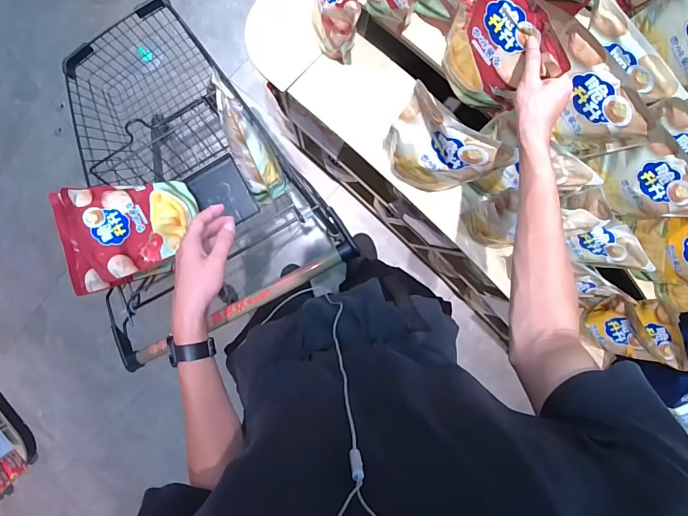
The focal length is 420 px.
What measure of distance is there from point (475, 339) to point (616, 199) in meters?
1.047

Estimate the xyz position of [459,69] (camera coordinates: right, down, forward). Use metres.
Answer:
(0.204, -0.305, 0.631)

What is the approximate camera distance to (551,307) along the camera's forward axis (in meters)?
0.424

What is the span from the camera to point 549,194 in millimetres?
455

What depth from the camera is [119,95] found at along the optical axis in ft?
3.390

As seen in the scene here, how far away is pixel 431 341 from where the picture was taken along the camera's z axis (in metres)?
0.508

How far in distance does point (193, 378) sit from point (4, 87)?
2.119 meters

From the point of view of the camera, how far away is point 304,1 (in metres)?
0.783

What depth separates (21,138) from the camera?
4.942 ft

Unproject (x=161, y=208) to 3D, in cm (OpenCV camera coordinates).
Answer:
(-36.5, -9.4, 77.8)

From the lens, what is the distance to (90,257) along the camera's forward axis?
64.1 centimetres

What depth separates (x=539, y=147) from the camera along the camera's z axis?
46.4 centimetres

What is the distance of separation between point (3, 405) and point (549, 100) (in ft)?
8.422

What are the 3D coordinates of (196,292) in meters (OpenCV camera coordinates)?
(-0.172, 0.043, 0.473)

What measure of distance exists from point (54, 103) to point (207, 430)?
70.78 inches

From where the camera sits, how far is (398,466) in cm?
24.4

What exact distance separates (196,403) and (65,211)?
45.9 centimetres

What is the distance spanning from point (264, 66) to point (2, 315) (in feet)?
6.013
